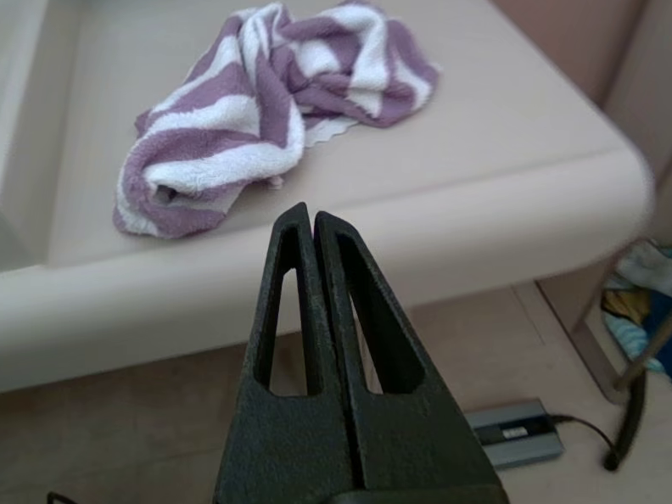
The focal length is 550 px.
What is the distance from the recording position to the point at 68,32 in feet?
1.51

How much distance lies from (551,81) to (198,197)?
0.27m

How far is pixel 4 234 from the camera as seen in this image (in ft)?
0.95

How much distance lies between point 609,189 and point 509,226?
65 mm

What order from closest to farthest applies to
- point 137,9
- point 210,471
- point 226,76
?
point 226,76 → point 137,9 → point 210,471

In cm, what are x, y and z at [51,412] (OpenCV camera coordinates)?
(-57.9, 32.8, 105.2)

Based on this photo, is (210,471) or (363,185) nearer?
(363,185)

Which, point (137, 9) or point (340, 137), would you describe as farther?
point (137, 9)

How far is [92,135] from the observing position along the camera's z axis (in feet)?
1.28

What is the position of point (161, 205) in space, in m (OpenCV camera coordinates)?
(-0.098, -0.026, 0.296)

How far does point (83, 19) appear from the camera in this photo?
507mm

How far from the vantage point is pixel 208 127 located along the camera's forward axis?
307 mm

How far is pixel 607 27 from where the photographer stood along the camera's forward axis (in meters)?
0.82

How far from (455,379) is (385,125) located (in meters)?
0.80

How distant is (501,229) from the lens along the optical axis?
1.131 feet

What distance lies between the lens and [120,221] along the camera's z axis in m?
0.33

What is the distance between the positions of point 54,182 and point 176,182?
12.8cm

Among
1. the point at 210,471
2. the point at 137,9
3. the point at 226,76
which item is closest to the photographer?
the point at 226,76

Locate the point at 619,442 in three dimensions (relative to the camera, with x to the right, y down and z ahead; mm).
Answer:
(477, 323, 978)

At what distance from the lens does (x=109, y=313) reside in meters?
0.31

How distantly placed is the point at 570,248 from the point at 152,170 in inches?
10.39

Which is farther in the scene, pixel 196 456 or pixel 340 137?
pixel 196 456

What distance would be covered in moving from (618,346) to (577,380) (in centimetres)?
9.6
